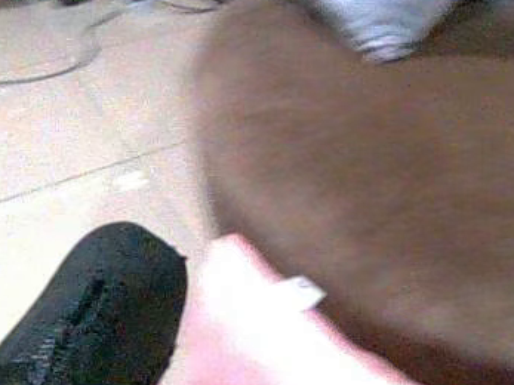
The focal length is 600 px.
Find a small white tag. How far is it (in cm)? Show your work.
Position in the image: (298, 292)
Endpoints: (273, 293), (325, 293)
Size in pixels = 325 − 273 = 52 px
Real size ≈ 3.8 cm
Distance = focal length × real size / size in pixels = 600 × 3.8 / 52 = 43.8 cm
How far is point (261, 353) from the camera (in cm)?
42.1
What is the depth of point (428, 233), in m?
0.435
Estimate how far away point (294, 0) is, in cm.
74.5
